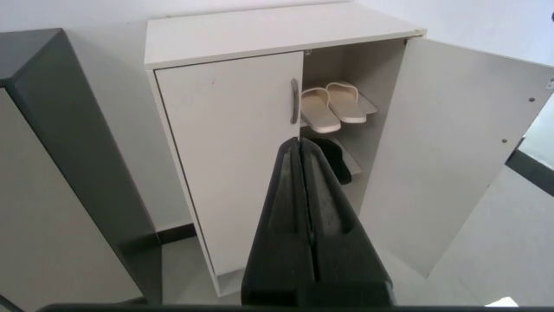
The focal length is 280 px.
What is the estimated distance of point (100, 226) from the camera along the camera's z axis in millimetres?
592

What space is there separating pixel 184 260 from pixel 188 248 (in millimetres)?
52

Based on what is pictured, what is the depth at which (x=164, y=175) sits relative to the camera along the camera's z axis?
0.93 metres

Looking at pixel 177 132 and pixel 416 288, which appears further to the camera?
pixel 416 288

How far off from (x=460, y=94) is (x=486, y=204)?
1016mm

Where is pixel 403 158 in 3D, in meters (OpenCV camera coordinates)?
(0.337, -0.004, 0.746)

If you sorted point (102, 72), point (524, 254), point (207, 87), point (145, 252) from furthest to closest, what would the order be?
point (524, 254)
point (145, 252)
point (102, 72)
point (207, 87)

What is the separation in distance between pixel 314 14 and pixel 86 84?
55.6 cm

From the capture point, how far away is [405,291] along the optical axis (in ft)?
3.35

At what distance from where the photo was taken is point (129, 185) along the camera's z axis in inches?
33.09

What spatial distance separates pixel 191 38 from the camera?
0.52 metres

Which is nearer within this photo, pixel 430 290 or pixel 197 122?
pixel 197 122

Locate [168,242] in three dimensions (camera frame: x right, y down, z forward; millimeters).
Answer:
(-440, 335, 1145)

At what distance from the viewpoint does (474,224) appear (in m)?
1.24

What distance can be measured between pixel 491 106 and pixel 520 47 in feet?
3.02

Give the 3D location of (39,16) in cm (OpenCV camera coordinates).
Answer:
(-46.6, -28.1, 55.0)

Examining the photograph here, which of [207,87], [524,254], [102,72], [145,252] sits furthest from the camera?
[524,254]

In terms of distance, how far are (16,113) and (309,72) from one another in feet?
2.21

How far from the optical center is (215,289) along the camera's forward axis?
39.73 inches

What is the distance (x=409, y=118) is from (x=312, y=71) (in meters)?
0.32

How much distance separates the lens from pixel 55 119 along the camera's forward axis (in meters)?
0.48

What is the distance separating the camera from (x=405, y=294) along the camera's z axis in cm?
101.0

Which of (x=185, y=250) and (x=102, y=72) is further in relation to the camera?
(x=185, y=250)
